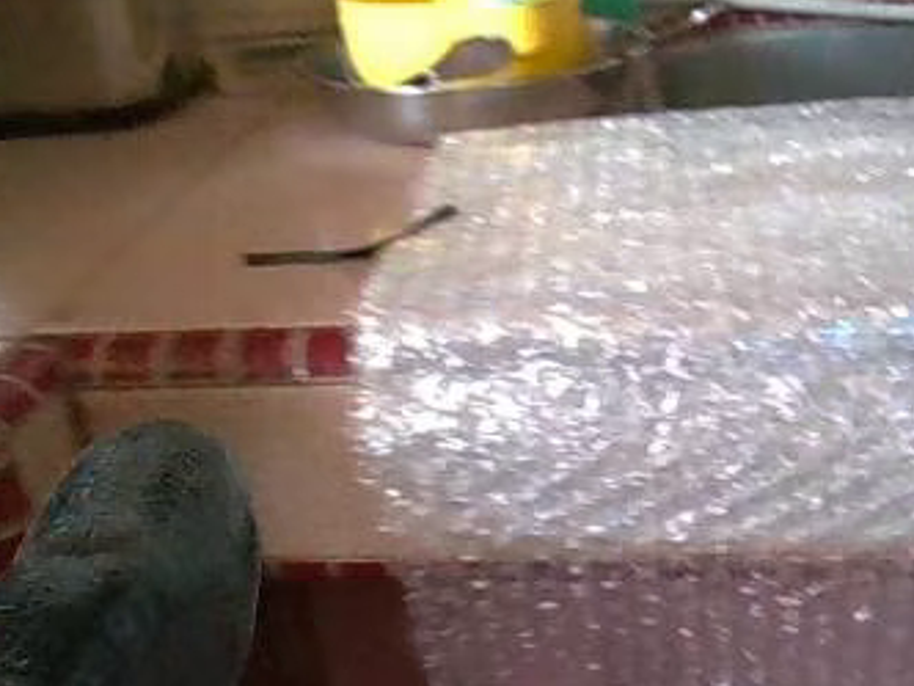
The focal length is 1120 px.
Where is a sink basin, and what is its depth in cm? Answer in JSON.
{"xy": [819, 61], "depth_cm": 72.0}
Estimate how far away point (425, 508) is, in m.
0.31
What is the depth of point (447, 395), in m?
0.30
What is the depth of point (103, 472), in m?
0.09
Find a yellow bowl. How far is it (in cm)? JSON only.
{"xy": [408, 15], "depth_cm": 46.0}
